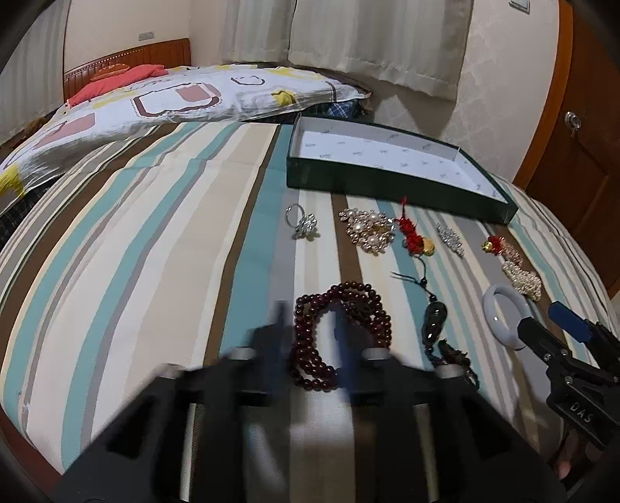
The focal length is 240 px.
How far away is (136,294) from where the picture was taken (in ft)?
0.431

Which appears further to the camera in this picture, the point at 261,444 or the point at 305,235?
the point at 305,235

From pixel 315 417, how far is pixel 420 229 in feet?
0.644

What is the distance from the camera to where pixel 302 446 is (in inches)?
3.44

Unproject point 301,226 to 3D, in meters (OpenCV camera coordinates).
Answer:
(-0.007, -0.019, 0.193)

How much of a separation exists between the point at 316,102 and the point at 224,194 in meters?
0.708

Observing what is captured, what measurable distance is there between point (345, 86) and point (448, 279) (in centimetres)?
94.7

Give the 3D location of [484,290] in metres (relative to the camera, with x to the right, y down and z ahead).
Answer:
(0.162, 0.038, 0.175)

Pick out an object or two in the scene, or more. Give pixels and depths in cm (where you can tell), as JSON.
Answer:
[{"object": "pearl brooch", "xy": [368, 230], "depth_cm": 19.9}, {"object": "dark red bead bracelet", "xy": [305, 346]}, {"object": "bed", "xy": [155, 96], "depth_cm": 46.7}, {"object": "red knot charm", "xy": [414, 238], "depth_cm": 20.0}, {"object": "crystal clip", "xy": [450, 238], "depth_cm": 21.4}, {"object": "ring", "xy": [300, 224]}]

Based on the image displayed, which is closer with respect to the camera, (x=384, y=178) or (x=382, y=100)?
(x=384, y=178)

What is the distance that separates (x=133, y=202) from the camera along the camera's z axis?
0.648 ft

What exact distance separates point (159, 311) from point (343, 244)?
147mm

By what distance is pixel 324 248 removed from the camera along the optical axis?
7.33 inches

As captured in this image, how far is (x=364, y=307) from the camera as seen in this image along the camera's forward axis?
14.5cm

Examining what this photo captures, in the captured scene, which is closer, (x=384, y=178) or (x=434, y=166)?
(x=384, y=178)

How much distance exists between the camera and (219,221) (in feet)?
0.635

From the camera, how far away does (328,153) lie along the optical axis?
321mm

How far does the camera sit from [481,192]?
324 millimetres
